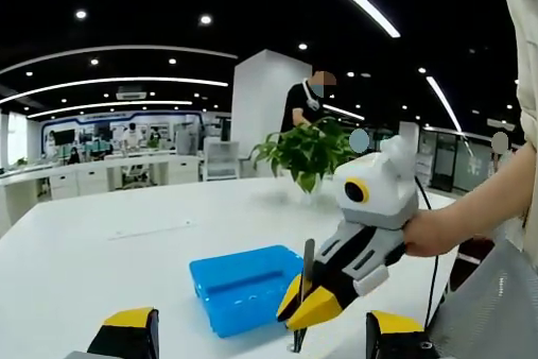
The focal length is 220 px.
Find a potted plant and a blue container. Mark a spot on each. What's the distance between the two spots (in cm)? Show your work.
Potted plant: pixel (310, 151), depth: about 71.0 cm
Blue container: pixel (242, 288), depth: about 34.1 cm
Offset across the image: about 35.9 cm
Depth offset = 71.0 - 34.1 = 36.9 cm
Total distance = sqrt(offset across the image^2 + depth offset^2) = sqrt(35.9^2 + 36.9^2) = 51.5 cm
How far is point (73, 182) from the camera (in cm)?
184.5
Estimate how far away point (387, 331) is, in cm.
7.9
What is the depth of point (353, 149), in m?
0.774
